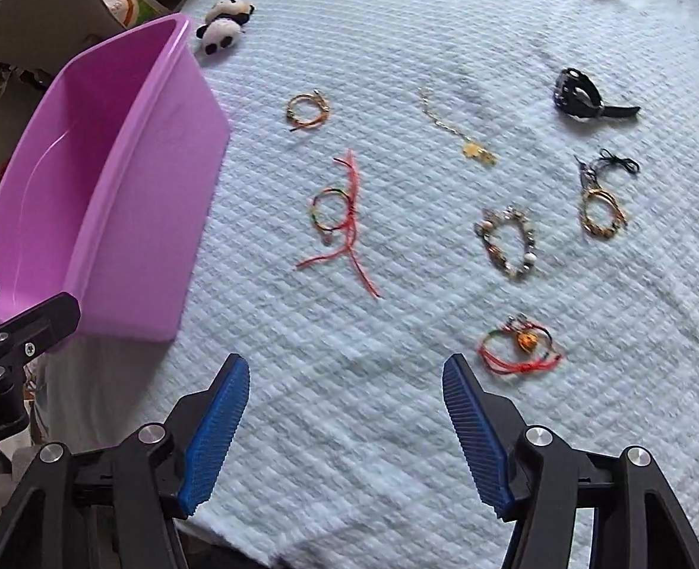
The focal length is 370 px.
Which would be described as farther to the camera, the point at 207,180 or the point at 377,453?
the point at 207,180

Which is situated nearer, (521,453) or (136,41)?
(521,453)

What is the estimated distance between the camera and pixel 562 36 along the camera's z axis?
392 mm

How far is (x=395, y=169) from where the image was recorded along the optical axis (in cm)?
38.6

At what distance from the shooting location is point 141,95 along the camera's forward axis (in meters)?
0.248

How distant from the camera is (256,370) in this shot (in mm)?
355

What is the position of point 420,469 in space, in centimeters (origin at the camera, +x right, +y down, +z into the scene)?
(6.6, 17.1, 30.4)

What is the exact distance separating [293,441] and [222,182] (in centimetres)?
31.4

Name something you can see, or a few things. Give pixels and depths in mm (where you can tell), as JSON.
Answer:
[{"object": "red bracelet", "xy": [519, 345]}, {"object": "bin", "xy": [106, 205], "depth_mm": 228}]

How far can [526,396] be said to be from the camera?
301 mm

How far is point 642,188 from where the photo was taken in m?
0.321

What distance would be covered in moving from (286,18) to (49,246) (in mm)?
519

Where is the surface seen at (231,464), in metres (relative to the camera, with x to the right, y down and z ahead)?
(-0.123, 0.189, 0.336)

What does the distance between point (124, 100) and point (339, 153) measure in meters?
0.330

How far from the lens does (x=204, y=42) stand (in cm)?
48.5

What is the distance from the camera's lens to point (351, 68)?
43.6 centimetres

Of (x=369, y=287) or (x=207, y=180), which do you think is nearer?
(x=369, y=287)

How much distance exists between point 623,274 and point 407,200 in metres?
0.250
